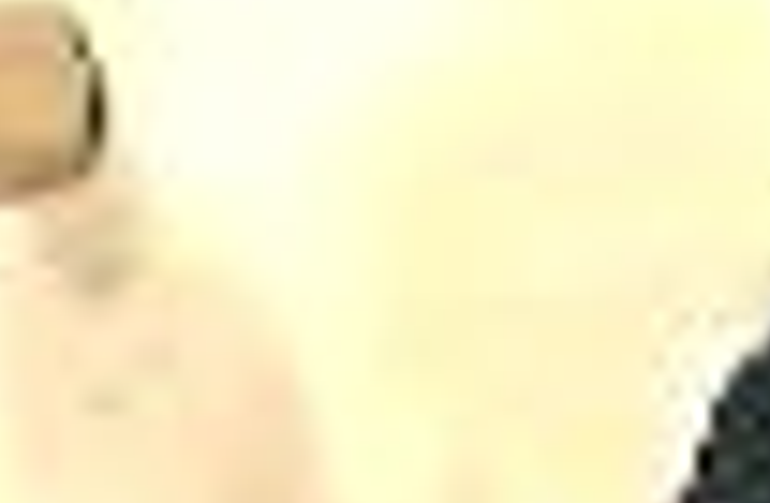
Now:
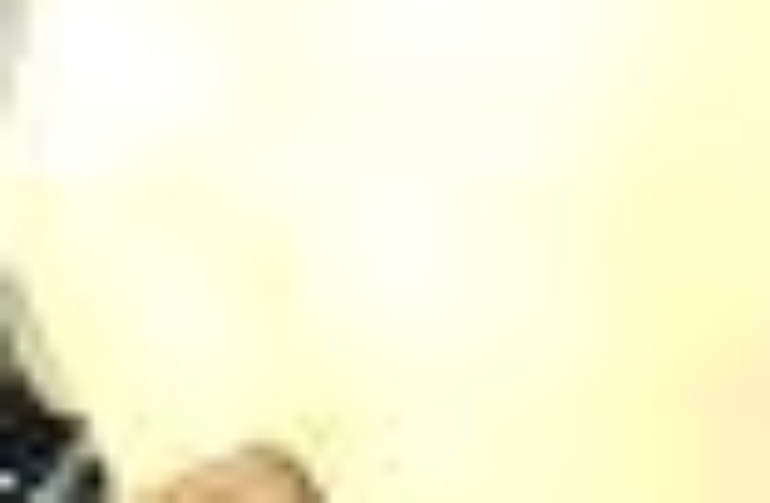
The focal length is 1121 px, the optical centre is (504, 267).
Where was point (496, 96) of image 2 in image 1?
out of view
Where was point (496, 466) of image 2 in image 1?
out of view
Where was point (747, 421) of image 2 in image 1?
out of view
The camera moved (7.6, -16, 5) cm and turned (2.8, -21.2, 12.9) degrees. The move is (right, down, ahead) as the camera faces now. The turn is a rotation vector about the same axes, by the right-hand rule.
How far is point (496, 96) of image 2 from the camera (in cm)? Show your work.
In image 1: out of view, so can't triangulate
Depth by eye ≈ 33.1 cm
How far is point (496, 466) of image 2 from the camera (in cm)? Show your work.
In image 1: out of view, so can't triangulate
Depth by eye ≈ 39.9 cm
